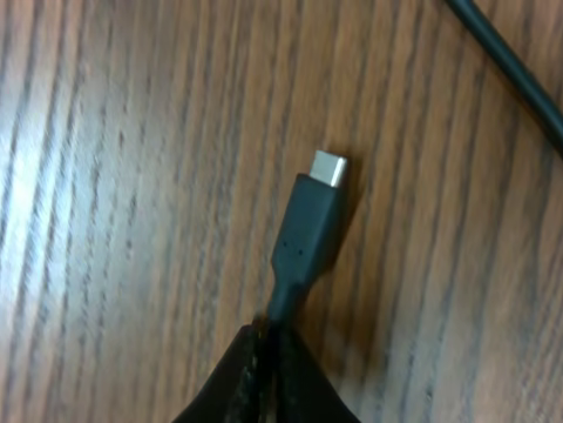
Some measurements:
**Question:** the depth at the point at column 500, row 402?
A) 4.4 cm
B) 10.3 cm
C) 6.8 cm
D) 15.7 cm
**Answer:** B) 10.3 cm

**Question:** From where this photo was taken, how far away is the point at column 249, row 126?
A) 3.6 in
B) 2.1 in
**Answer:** A) 3.6 in

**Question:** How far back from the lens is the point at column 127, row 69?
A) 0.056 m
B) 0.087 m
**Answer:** B) 0.087 m

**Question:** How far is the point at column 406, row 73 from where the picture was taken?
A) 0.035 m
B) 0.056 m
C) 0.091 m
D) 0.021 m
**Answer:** C) 0.091 m

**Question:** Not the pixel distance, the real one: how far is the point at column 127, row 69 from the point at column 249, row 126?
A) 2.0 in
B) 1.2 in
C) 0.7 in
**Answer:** B) 1.2 in

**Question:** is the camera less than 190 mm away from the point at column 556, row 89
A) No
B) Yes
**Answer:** B) Yes

